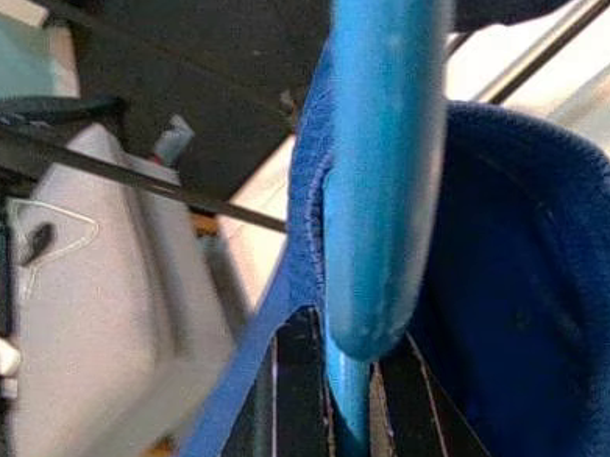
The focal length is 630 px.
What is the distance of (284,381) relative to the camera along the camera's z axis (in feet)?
0.251

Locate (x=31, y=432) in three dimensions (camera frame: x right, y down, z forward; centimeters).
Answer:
(-44.4, 33.2, 100.0)

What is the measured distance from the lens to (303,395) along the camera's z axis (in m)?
0.075

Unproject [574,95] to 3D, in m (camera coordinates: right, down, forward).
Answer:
(0.370, -0.182, 0.884)

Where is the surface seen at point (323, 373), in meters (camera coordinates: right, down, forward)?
(0.002, 0.018, 0.078)

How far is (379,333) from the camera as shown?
70mm

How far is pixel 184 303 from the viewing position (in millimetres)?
1002

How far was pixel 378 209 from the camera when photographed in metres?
0.061

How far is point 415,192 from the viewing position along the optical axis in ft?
0.199

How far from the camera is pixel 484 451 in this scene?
0.073 metres

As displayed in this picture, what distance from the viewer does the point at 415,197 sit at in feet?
0.199

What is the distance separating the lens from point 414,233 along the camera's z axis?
6.2 centimetres
